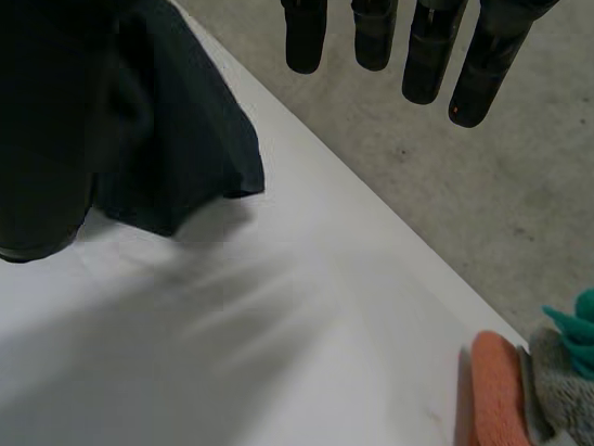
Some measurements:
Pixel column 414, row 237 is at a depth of 64.8 centimeters.
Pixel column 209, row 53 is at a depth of 65.5 centimeters.
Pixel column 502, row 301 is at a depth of 63.8 centimeters.
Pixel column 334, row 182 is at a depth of 57.3 centimeters.
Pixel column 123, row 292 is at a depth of 20.3 centimeters.
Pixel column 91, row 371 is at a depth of 16.4 centimeters.
